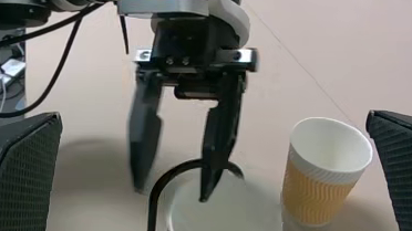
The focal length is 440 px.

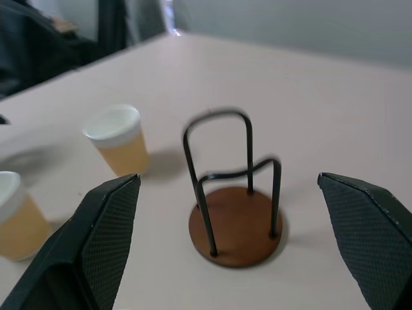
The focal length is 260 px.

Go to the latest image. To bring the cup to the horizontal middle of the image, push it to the right.
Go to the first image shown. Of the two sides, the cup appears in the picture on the right.
